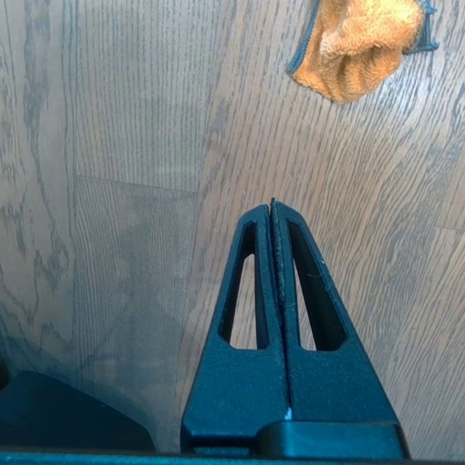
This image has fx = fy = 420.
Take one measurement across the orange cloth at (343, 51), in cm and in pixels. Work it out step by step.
Real size ≈ 10.7 cm
Edges: (296, 51), (417, 51)
Size in pixels = 417 - 296 = 121 px
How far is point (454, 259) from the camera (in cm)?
44.5
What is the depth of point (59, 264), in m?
0.468
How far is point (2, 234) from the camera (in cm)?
45.7
